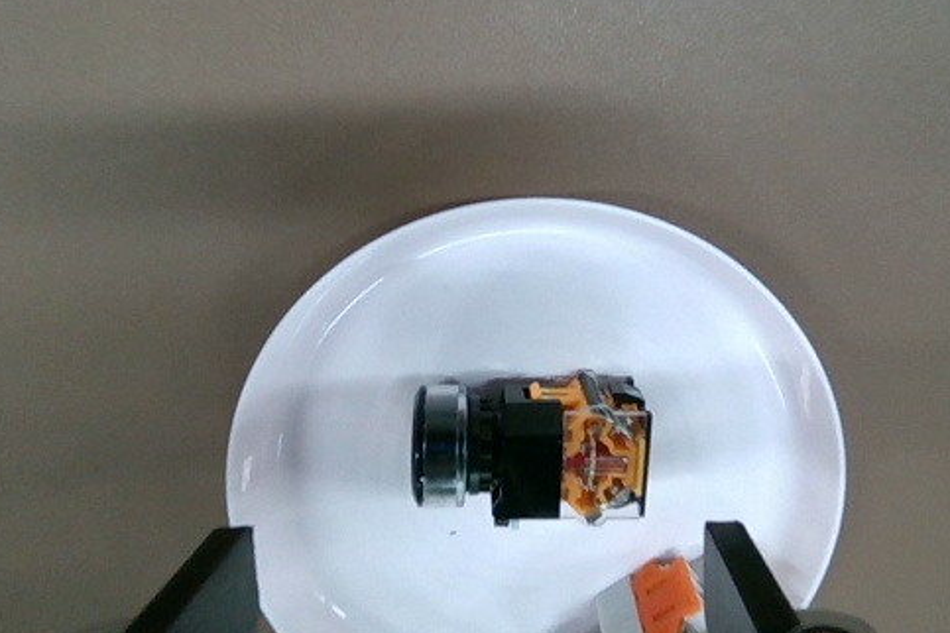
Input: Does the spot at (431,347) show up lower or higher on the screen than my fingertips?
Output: higher
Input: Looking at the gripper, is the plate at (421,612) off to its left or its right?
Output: left
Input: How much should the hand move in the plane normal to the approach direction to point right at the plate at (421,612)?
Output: 2.4 cm left, 6.7 cm down
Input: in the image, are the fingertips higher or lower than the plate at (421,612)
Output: higher
